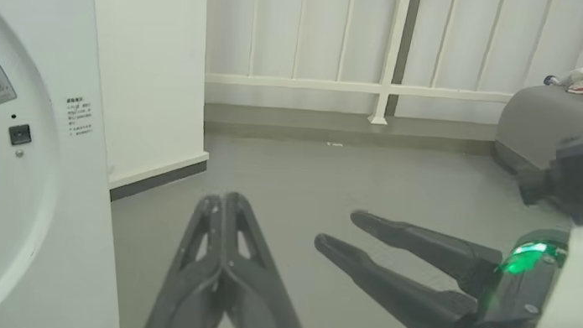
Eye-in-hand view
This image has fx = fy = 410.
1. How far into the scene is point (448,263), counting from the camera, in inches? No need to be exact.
10
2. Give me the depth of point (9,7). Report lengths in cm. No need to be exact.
37
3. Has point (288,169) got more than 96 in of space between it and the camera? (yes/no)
No
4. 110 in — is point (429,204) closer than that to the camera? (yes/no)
Yes
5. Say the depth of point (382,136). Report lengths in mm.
1803
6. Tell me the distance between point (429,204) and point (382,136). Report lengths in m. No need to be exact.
0.47
